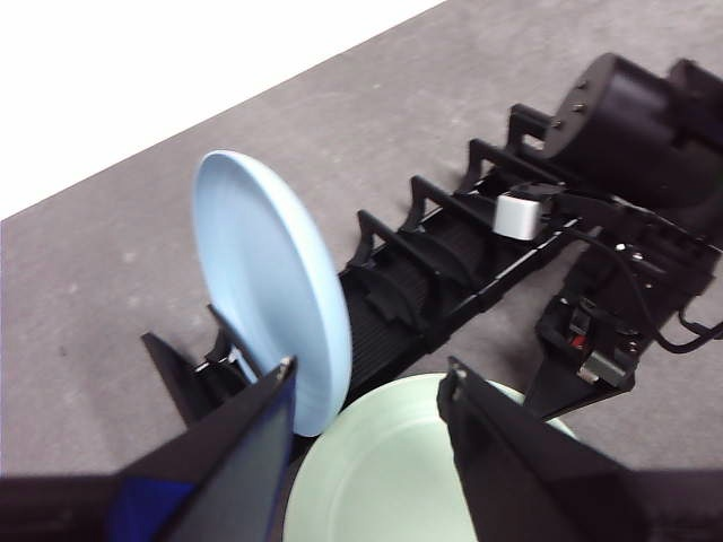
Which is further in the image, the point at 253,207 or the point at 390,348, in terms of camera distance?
the point at 390,348

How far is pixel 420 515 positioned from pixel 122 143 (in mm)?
610

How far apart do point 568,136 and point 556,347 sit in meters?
0.14

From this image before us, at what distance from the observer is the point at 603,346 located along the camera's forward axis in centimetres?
29.4

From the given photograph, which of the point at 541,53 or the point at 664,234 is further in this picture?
the point at 541,53

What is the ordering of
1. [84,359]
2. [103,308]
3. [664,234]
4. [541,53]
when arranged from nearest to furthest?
[664,234]
[84,359]
[103,308]
[541,53]

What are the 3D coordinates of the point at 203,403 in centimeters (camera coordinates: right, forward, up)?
(-12.2, 38.0, -9.7)

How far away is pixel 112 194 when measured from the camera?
657 mm

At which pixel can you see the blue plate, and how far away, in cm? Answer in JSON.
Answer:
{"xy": [264, 283], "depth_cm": 39.8}

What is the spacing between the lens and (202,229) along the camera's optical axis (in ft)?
1.37

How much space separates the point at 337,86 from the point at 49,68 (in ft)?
1.19

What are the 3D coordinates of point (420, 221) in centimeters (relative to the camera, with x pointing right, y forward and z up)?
(4.7, 47.9, 4.7)

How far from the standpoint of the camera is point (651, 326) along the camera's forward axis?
27.0 cm

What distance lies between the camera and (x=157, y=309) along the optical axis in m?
0.51

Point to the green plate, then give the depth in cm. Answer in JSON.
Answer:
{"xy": [384, 474], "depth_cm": 36.8}

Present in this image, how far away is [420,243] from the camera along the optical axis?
45.7 centimetres

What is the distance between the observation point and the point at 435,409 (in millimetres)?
387

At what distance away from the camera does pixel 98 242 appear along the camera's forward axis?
1.957 ft

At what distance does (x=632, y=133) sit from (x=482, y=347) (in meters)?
0.23
